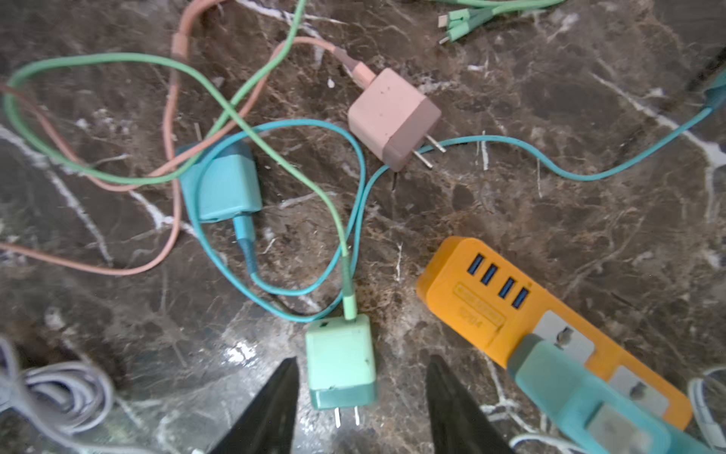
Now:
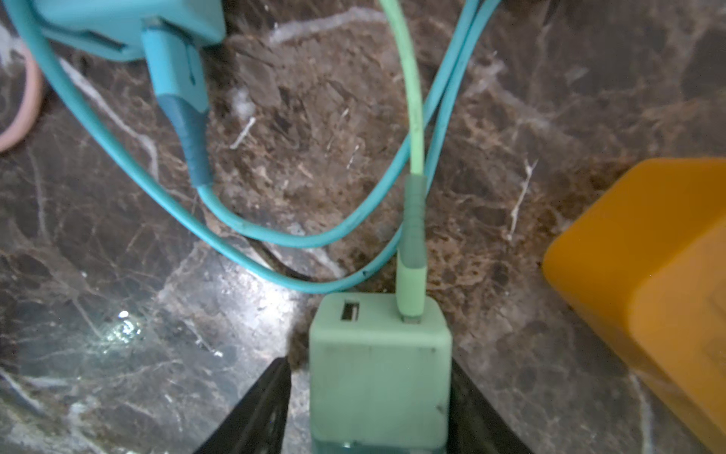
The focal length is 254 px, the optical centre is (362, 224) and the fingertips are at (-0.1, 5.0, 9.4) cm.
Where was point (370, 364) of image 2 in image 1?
[333, 345]
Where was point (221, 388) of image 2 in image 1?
[255, 389]
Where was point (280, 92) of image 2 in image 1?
[286, 226]
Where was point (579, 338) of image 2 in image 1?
[444, 327]
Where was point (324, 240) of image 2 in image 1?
[308, 291]
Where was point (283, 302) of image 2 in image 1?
[289, 329]
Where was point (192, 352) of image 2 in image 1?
[240, 368]
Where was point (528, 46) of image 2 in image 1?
[388, 198]
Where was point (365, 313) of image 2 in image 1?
[330, 324]
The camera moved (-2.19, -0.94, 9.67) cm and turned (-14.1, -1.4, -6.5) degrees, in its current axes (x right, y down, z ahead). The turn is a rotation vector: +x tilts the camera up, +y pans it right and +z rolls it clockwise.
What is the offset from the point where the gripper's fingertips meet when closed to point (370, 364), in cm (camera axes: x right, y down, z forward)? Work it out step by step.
In image 1: (333, 345)
Lens distortion: small
With the camera's turn undone = (333, 345) rotated by (14.1, 1.4, 6.5) degrees = (332, 272)
Disparity in y = 272 − 364 = -92 px
Pixels from centre = 272 − 224 = 48 px
Depth = (focal length × move down − pixels from centre × move ahead) ÷ disparity = (254 × (-0.94) − 48 × 9.67) ÷ (-92) = (-238.76 − 464.16) ÷ (-92) = -702.92 ÷ (-92) = 7.6 cm
Right of the camera ≈ 0.2 cm
Down from the camera ≈ 3.9 cm
From the fingertips = (right, down, depth) − fingertips = (0.2, 3.9, 7.6) − (-0.1, 5.0, 9.4) = (0.3, -1.1, -1.8) cm
Would the fingertips close on that exact spot? maybe
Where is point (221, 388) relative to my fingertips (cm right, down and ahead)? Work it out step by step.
In image 1: (255, 389)
Lens distortion: small
With the camera's turn undone = (255, 389) rotated by (14.1, 1.4, 6.5) degrees = (261, 299)
Disparity in y = 299 − 388 = -89 px
Pixels from centre = 299 − 224 = 75 px
Depth = (focal length × move down − pixels from centre × move ahead) ÷ disparity = (254 × (-0.94) − 75 × 9.67) ÷ (-89) = (-238.76 − 725.25) ÷ (-89) = -964.01 ÷ (-89) = 10.8 cm
Right of the camera ≈ -6.0 cm
Down from the camera ≈ 6.5 cm
From the fingertips = (right, down, depth) − fingertips = (-6.0, 6.5, 10.8) − (-0.1, 5.0, 9.4) = (-5.9, 1.5, 1.4) cm
Would the fingertips close on that exact spot? no
